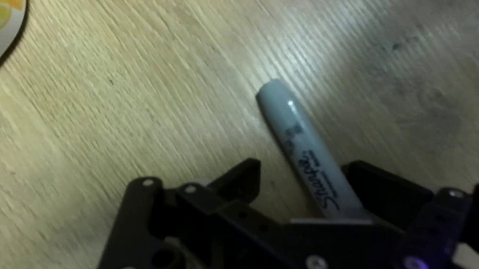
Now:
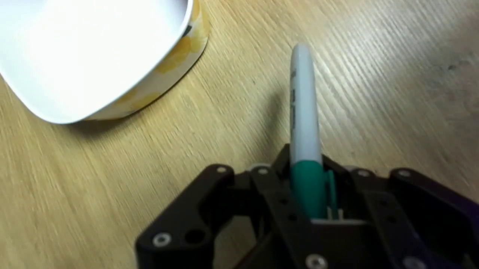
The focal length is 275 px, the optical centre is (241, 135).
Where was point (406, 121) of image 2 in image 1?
[344, 129]
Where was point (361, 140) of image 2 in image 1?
[283, 162]
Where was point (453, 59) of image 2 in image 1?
[398, 35]
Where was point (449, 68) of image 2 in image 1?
[394, 47]
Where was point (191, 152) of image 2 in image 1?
[10, 206]
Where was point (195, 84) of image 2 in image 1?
[11, 90]
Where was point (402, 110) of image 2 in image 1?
[337, 113]
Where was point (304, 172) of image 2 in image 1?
moved
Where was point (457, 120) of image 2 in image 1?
[411, 122]
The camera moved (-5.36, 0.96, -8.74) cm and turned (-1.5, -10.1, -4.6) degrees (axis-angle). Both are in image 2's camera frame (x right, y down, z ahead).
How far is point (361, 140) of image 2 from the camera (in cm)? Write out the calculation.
Match in image 1: (283, 162)
Lens distortion: small
Without the rotation = (283, 162) rotated by (1.5, 10.1, 4.6) degrees = (332, 161)
Shift in x = 332 − 361 = -29 px
Pixels from centre = 332 − 241 = 91 px
Depth = (focal length × move right − pixels from centre × move ahead) / shift = (275 × (-5.36) − 91 × (-8.74)) / (-29) = (-1474 − (-795.34)) / (-29) = -678.66 / (-29) = 23.4 cm
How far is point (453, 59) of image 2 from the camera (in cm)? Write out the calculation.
Match in image 1: (398, 35)
Lens distortion: small
Without the rotation = (398, 35) rotated by (1.5, 10.1, 4.6) degrees = (482, 30)
Shift in x = 482 − 453 = 29 px
Pixels from centre = 482 − 241 = 241 px
Depth = (focal length × move right − pixels from centre × move ahead) / shift = (275 × (-5.36) − 241 × (-8.74)) / 29 = (-1474 − (-2106.34)) / 29 = 632.34 / 29 = 21.8 cm
